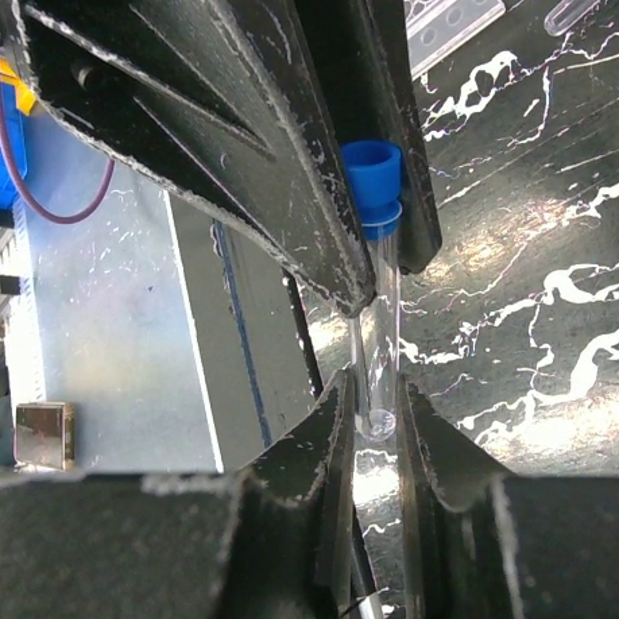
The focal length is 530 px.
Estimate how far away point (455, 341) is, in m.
0.307
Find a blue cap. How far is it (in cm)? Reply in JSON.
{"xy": [372, 161], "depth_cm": 10.5}
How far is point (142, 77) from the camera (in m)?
0.093
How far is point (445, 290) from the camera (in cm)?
31.3
